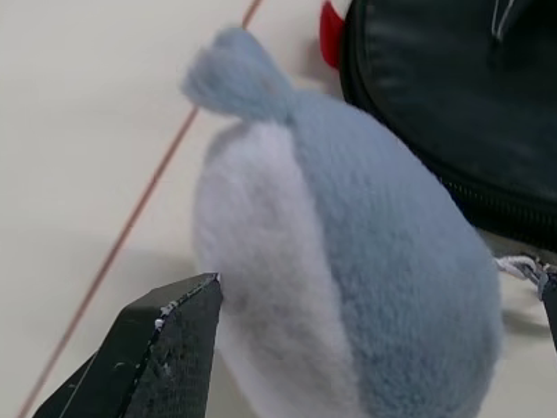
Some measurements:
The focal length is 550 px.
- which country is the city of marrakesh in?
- morocco
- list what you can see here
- soft plush toy, black zippered bag, bit of cord, something small and red, dark gripper fingers, pale surface with a reddish line
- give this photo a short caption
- plush charm by a black zip bag
- What's the 3D distance the grey-blue plush zipper charm near (347, 319) to the spot at (222, 85)? Report lengths in mm.
- Around 48 millimetres.
- please estimate depth for the grey-blue plush zipper charm near (347, 319)
Report lengths in mm.
- Around 86 millimetres.
- How far back from the lens is the spot at (457, 82)? Report lengths in mm.
- Around 182 millimetres.
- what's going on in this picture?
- a fuzzy blue-grey and white plush sits close to the camera between dark gripper fingers, with a black zippered bag behind it on a pale surface.
